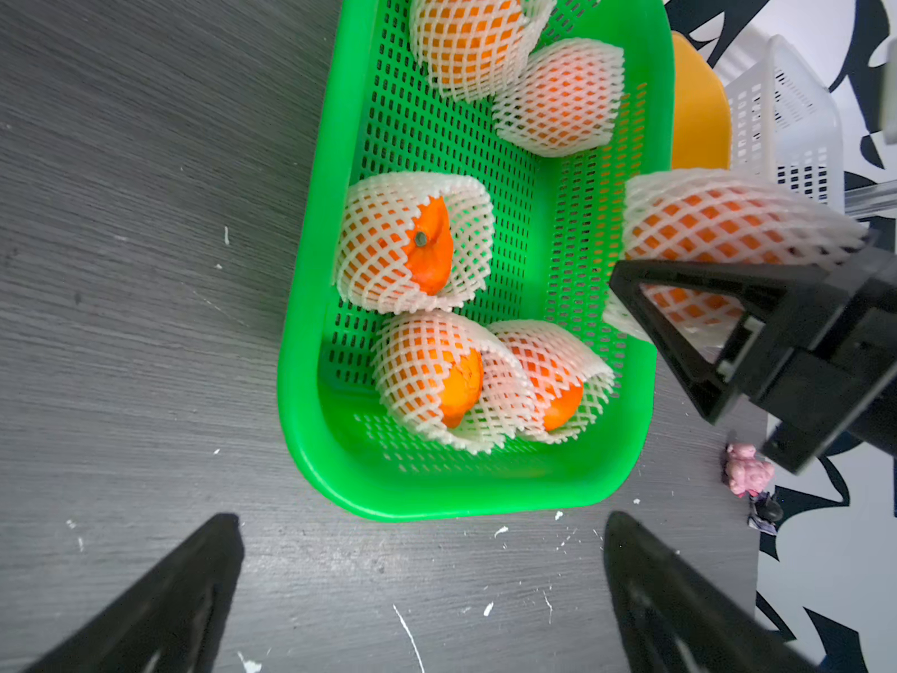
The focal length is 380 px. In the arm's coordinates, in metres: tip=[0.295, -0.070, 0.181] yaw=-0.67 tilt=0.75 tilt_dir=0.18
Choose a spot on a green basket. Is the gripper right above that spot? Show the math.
Green basket: pixel (389, 475)
Spot straight below the gripper: (327, 468)
Gap right in the image: about 0.032 m
Gap up in the image: about -0.009 m
Image right, in the arm's axes = (cos(yaw), sin(yaw)) = (cos(-0.67), sin(-0.67)) = (0.784, -0.621)
Image up, in the arm's axes = (-sin(yaw), cos(yaw)) = (0.621, 0.784)
Move = gap right * image right + gap up * image up = 0.032 * (0.784, -0.621) + (-0.009) * (0.621, 0.784) = (0.019, -0.027) m
Target = tip + move = (0.295, -0.070) + (0.019, -0.027) = (0.314, -0.097) m
Distance to move = sqrt(0.019^2 + (-0.027)^2) = 0.033 m
Lined up (within 0.02 m)? 0.033 >= 0.02, so no
